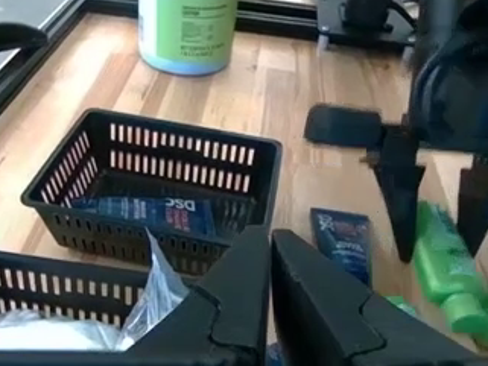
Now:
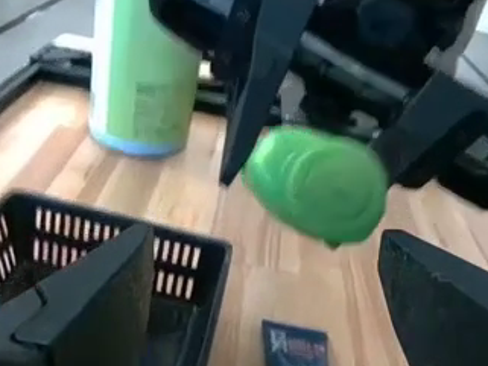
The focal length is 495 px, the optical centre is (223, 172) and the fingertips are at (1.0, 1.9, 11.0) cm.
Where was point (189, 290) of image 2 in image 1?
[246, 185]
